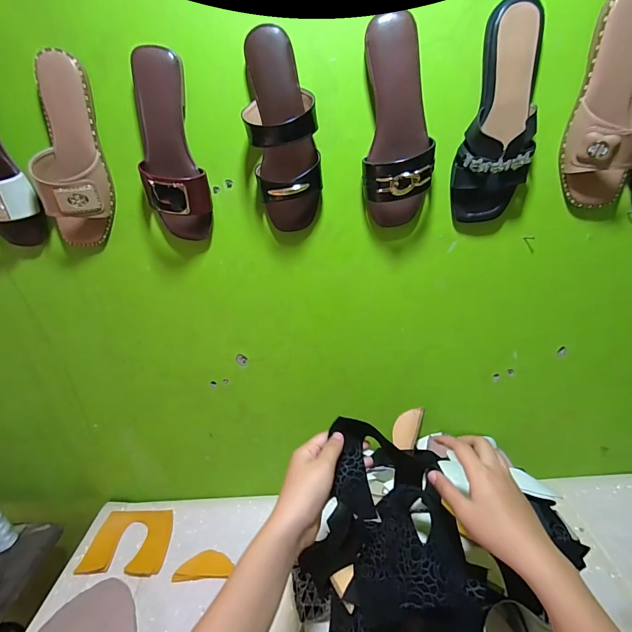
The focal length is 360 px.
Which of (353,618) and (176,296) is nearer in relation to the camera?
(353,618)

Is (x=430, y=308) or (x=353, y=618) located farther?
(x=430, y=308)

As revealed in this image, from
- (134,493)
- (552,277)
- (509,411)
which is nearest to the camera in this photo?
(552,277)

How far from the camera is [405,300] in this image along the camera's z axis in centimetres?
58.6

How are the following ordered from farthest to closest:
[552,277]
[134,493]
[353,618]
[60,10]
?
[134,493]
[552,277]
[60,10]
[353,618]

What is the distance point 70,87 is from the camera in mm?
446

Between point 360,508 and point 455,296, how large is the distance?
359 mm

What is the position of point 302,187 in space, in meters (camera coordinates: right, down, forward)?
(-0.019, -0.173, 0.483)

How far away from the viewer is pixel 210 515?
2.421 feet

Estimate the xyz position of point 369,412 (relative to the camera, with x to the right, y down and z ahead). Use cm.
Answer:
(10.1, 18.2, 67.4)

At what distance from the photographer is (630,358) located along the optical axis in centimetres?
62.9

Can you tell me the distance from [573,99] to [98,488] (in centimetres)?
109.2

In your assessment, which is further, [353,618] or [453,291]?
[453,291]

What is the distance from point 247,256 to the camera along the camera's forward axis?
56.1 centimetres

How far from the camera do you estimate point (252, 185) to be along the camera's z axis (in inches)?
20.43

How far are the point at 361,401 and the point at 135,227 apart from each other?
0.481 meters

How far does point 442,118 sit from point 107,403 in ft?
2.453

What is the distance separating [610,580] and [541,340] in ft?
1.265

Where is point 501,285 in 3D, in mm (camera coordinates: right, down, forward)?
(299, -49, 576)

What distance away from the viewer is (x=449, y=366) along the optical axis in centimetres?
64.2

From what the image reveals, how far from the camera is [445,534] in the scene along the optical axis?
0.377 m

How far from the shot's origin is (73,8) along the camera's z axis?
1.453 feet

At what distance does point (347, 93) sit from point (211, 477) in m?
0.747
